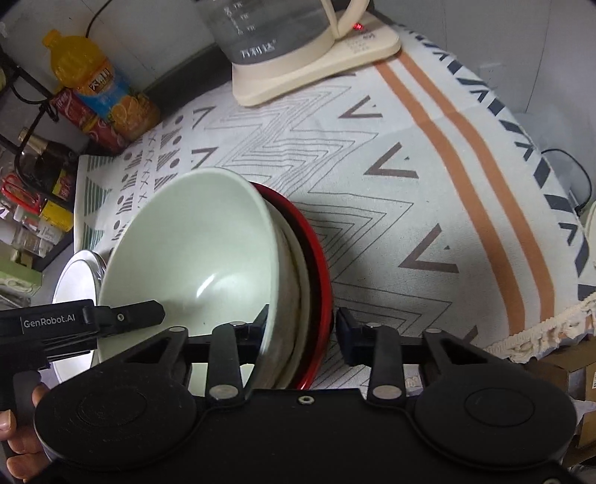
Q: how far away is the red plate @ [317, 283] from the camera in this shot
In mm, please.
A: about 120 mm
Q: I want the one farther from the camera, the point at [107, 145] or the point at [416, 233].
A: the point at [107, 145]
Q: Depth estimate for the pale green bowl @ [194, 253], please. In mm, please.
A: about 176 mm
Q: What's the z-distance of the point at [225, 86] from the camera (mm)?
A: about 355 mm
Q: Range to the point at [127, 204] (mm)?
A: about 346 mm
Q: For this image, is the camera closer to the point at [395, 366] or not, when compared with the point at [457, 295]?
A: yes
